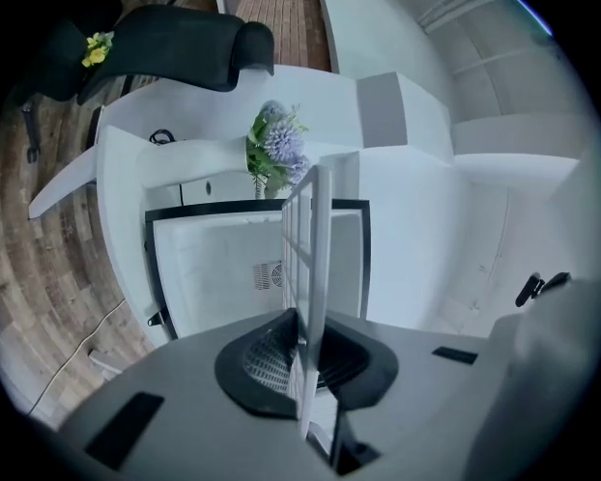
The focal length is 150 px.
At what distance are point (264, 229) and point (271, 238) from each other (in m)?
0.034

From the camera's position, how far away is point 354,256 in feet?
1.007

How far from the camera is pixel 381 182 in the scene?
2.141 feet

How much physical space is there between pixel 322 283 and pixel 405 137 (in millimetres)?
734

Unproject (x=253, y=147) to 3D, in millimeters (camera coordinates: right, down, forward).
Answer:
(-77, -153, 208)

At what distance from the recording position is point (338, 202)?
0.897 ft

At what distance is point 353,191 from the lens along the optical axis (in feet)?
2.235

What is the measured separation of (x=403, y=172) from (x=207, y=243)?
0.963 m

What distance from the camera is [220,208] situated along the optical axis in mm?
225

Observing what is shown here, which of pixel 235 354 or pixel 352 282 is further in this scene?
pixel 352 282

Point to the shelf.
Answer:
[312, 255]

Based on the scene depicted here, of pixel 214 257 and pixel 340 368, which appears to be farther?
pixel 214 257

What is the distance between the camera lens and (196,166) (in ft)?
0.720

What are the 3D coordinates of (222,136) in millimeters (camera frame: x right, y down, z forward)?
(-283, -378, 423)

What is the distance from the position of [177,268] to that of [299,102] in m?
0.704

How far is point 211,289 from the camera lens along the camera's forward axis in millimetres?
406

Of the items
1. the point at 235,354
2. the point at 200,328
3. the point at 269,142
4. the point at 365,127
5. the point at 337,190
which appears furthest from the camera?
the point at 337,190

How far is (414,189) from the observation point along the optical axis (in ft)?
2.302
